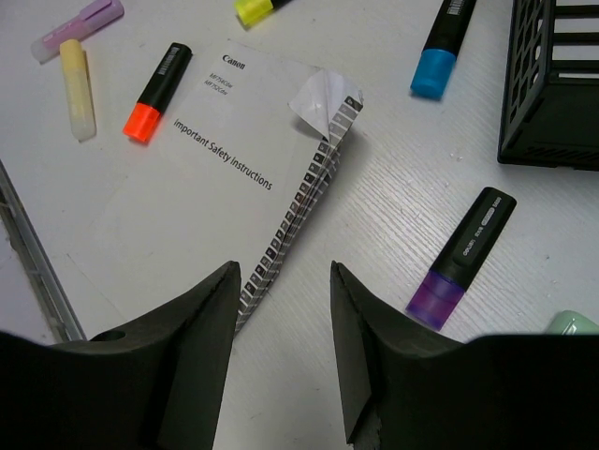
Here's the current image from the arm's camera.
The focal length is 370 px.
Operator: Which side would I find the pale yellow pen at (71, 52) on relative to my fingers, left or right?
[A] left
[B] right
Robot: A
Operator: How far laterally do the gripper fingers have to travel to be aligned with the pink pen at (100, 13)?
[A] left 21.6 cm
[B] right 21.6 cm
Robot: A
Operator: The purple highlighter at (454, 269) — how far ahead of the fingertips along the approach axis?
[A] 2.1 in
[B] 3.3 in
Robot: A
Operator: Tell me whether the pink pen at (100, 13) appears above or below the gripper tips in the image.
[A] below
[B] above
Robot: B
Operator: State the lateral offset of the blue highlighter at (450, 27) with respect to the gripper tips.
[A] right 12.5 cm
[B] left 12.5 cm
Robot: A
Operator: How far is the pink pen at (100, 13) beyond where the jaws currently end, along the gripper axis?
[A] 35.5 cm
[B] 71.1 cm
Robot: A
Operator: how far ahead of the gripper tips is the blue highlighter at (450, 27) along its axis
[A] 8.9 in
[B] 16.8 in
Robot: A
